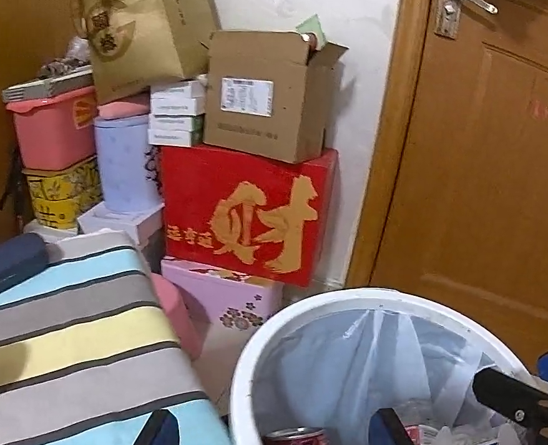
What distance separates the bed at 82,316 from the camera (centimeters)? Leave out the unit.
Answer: 27.3
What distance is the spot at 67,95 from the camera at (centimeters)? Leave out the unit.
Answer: 81.1
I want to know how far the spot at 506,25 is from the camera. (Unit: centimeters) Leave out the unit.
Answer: 63.3
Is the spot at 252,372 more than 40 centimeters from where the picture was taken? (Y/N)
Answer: N
